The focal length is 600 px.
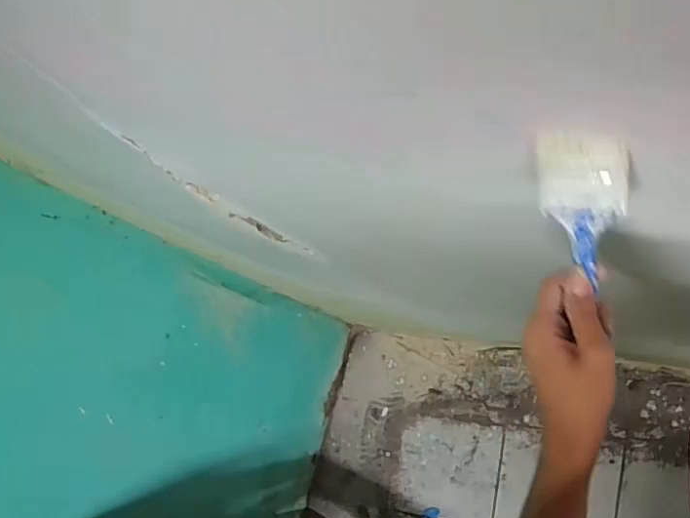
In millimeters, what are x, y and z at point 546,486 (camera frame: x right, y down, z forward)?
(138, 164, 390)

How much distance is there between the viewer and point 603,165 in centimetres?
38.5

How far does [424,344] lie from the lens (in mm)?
1595

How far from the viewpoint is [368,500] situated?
155.7cm

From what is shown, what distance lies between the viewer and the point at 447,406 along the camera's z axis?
4.986ft

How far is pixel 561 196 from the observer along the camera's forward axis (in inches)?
15.83

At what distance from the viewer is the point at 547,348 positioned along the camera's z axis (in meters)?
0.396

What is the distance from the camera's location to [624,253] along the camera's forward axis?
23.75 inches

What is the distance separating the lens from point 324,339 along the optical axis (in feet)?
5.296

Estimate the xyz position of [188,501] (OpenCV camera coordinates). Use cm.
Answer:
(-38.1, 49.9, 122.5)

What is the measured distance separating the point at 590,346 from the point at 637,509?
1074mm

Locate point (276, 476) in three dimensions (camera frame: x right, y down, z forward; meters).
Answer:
(-0.211, 0.558, 1.534)

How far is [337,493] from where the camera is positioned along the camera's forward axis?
1.625 m
